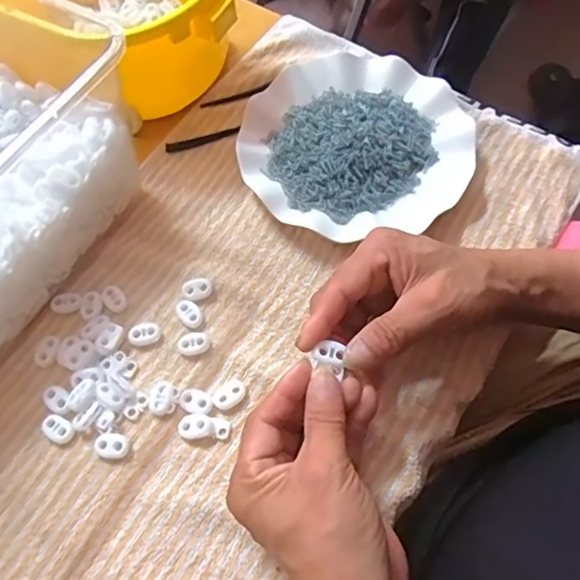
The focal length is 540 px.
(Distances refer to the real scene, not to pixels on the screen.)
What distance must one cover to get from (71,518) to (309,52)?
0.428m

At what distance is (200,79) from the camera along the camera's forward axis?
48.7 centimetres

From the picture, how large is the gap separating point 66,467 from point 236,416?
0.113 m

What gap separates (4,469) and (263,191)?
26.1 centimetres

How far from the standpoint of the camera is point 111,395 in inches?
14.11

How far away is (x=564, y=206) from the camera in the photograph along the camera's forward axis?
432 millimetres

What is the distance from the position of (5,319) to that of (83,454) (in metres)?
0.103

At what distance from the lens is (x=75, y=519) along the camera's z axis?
33.3 cm

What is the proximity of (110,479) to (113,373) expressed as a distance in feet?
0.223

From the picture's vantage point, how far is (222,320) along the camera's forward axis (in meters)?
0.390

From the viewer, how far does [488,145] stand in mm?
446

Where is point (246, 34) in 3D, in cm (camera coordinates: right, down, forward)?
(-4.4, -25.9, 54.9)

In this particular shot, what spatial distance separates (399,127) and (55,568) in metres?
0.389

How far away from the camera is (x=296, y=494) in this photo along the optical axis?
27.2 centimetres

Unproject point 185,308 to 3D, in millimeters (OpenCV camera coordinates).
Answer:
(-75, 13, 387)

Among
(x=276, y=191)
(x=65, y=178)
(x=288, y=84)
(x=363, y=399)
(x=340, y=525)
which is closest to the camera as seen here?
(x=340, y=525)

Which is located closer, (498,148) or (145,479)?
(145,479)

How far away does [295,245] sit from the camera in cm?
41.4

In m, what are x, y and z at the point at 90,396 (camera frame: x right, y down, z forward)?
(-0.132, 0.070, 0.357)

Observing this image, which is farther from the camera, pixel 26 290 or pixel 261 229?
pixel 261 229

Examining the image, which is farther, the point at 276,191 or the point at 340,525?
the point at 276,191

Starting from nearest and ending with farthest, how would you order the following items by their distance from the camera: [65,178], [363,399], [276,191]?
[363,399], [65,178], [276,191]

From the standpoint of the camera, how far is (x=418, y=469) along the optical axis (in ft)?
1.115
